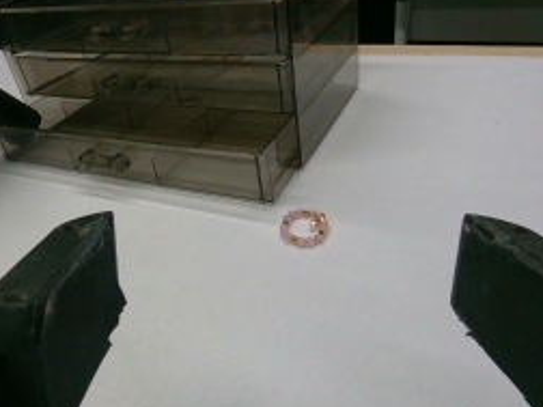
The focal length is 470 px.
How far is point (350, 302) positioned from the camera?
0.201 metres

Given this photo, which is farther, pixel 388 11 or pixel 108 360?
pixel 388 11

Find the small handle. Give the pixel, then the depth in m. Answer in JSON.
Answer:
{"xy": [98, 156], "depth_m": 0.301}

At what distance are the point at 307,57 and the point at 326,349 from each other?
0.168m

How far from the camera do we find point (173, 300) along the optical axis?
8.36 inches

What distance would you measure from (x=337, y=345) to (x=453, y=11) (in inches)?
69.21

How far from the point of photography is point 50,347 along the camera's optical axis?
6.2 centimetres

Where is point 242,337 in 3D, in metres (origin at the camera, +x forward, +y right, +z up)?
(0.191, -0.012, -0.055)

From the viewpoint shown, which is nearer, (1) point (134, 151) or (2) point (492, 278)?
(2) point (492, 278)

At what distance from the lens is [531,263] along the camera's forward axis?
7.9 centimetres

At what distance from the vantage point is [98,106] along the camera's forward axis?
335 millimetres

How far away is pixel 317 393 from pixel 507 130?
223 mm

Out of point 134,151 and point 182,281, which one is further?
point 134,151

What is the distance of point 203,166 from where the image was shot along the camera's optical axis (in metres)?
0.272

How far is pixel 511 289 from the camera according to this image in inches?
3.26

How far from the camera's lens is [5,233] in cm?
27.1

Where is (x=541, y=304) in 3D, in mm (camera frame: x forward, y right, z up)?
(76, 43, -16)

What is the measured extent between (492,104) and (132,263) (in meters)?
0.267
